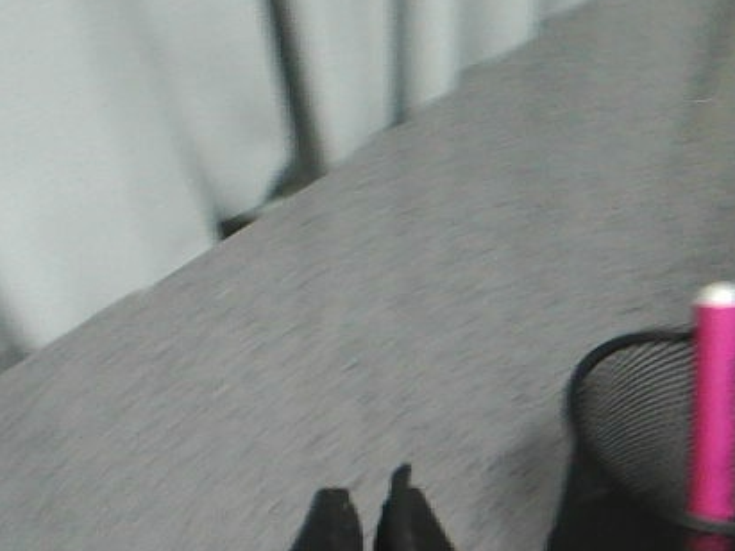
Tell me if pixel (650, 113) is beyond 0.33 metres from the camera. yes
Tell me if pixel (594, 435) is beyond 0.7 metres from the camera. no
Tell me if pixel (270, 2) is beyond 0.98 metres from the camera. no
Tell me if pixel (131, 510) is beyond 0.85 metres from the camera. no
